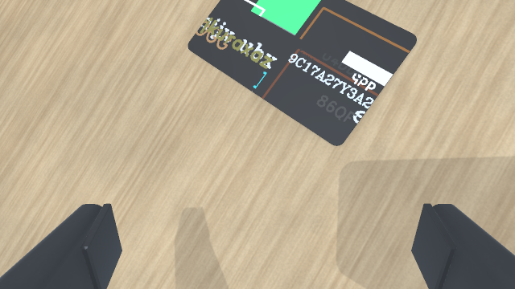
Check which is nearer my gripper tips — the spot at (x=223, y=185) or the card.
The spot at (x=223, y=185).
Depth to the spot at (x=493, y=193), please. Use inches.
5.2 in.
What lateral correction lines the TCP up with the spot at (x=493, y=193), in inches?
Right 3.1 in.
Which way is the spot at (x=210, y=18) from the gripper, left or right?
Left.
